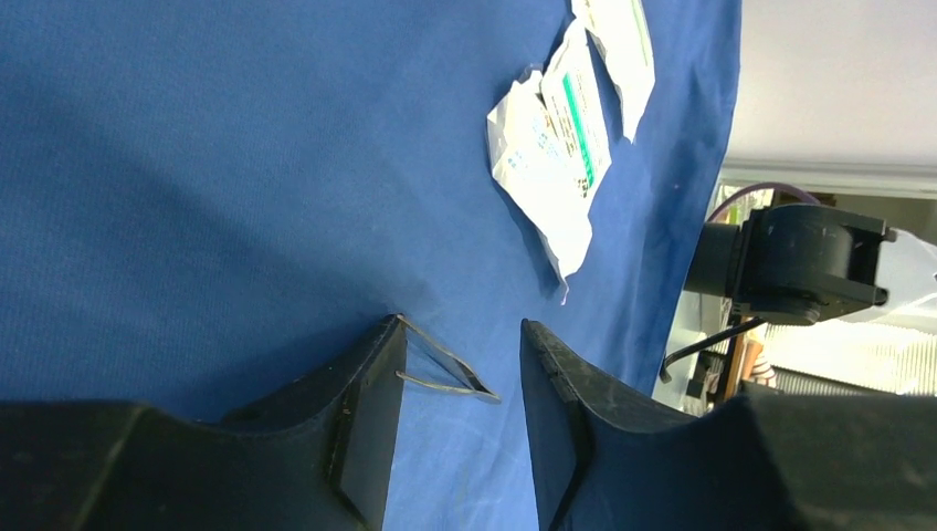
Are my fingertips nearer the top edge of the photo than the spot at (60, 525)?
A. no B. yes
B.
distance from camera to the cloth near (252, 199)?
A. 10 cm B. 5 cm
A.
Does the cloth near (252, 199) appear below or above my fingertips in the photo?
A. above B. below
A.
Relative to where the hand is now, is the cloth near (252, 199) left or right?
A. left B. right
A.
